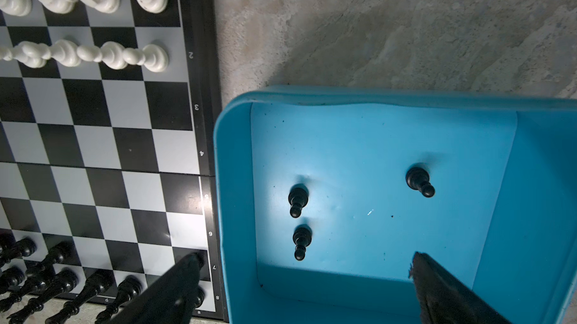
(1) The black pawn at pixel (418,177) is the destination. Which way should the blue tray at pixel (507,224) be pushed: left or right?
Solution: Left.
(2) in the photo, does the blue tray at pixel (507,224) have to go down or up to get to the small black plastic chessman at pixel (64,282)?
Solution: Down.
(3) To place the small black plastic chessman at the blue tray at pixel (507,224), which direction across the image would it travel, left or right?
Solution: Right.
(4) To bring the black pawn over to the small black plastic chessman, does the robot need to move it down or up in the image?
Solution: Down.
